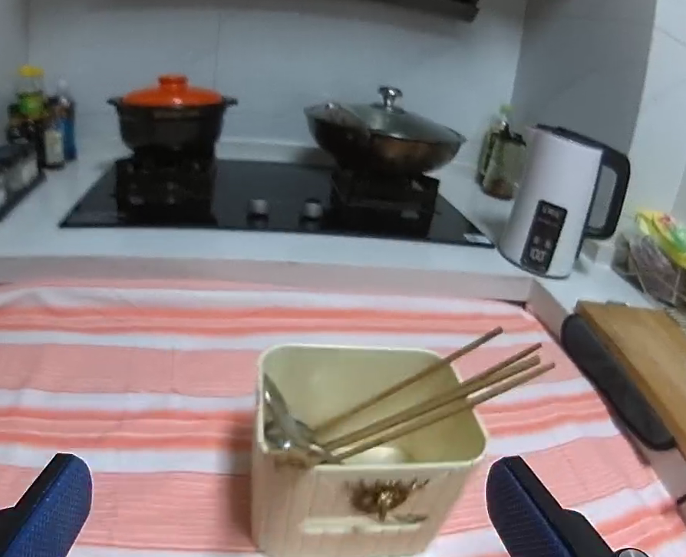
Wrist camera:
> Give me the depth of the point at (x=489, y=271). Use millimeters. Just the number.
753
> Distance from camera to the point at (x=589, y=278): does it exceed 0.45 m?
yes
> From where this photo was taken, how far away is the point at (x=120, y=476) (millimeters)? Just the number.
362
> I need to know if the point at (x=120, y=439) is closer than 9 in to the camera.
no
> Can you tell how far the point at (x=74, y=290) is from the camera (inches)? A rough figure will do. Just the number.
22
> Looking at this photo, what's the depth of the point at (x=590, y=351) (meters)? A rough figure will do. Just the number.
0.60
